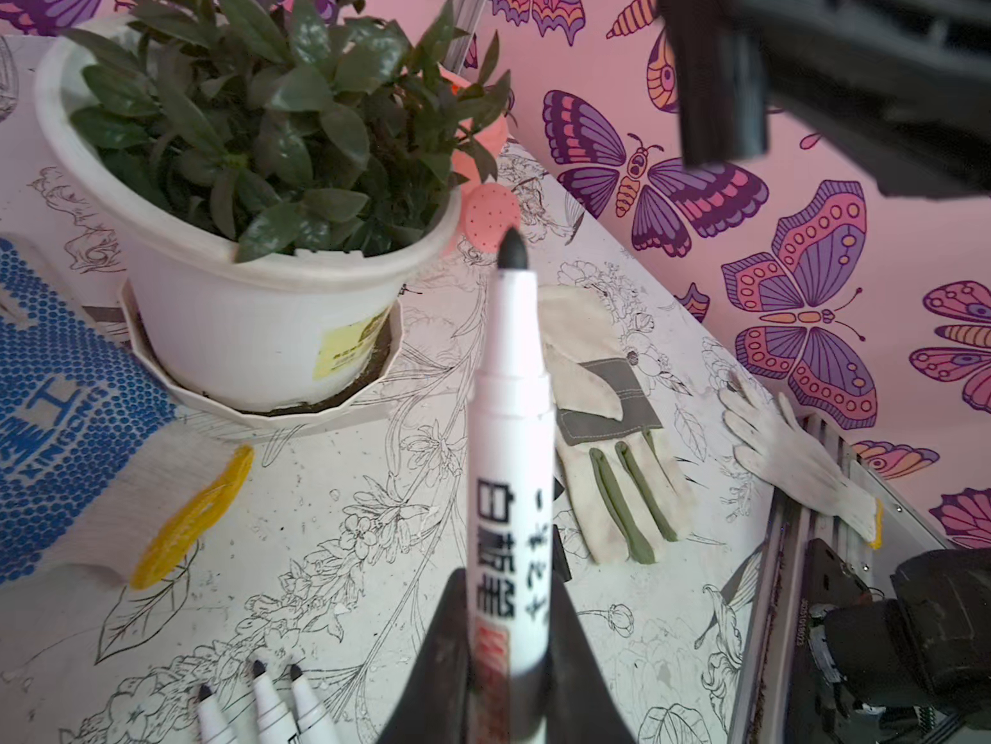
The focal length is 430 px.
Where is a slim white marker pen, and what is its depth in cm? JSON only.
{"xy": [512, 400], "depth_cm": 6.1}
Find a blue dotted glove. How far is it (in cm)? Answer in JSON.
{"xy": [59, 469], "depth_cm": 20.5}
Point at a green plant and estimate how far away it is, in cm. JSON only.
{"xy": [286, 127], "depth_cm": 14.5}
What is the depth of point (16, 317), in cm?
22.8
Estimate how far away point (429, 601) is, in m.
0.252
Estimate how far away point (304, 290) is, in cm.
16.5
